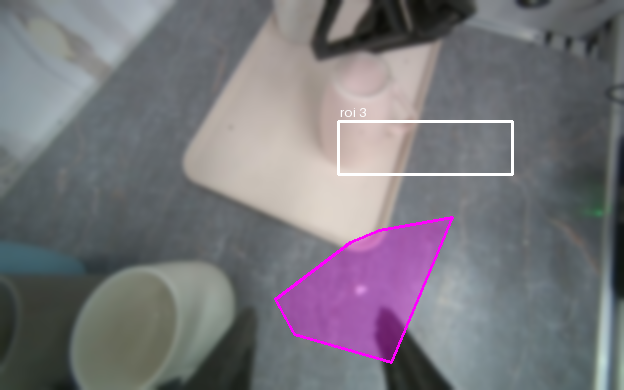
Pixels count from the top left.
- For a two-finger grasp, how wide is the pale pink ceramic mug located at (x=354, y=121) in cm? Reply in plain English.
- roughly 9.5 centimeters
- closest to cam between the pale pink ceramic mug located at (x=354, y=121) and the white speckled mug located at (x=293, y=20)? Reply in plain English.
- The pale pink ceramic mug, by the look of it.
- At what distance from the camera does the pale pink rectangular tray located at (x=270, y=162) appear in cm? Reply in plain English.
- I'd say 28.8 centimeters.
